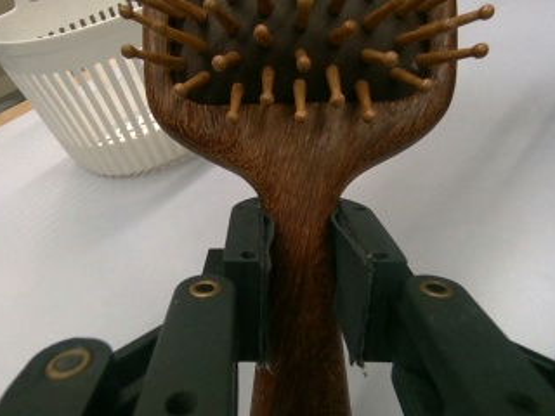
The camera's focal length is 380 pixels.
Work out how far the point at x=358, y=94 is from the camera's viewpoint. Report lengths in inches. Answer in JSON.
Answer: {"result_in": 3.2}
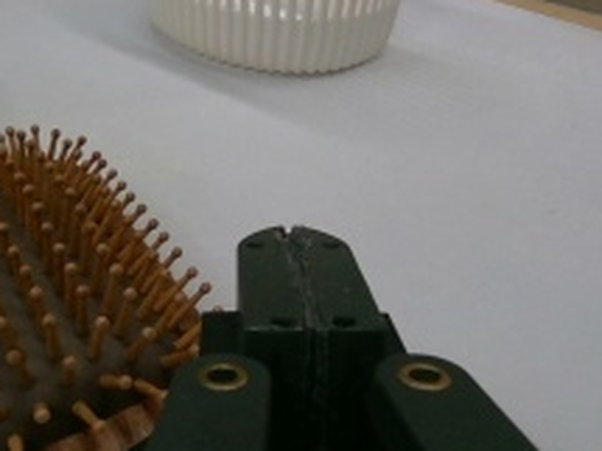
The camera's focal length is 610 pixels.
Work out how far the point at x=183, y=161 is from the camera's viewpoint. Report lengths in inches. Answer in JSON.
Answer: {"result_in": 9.9}
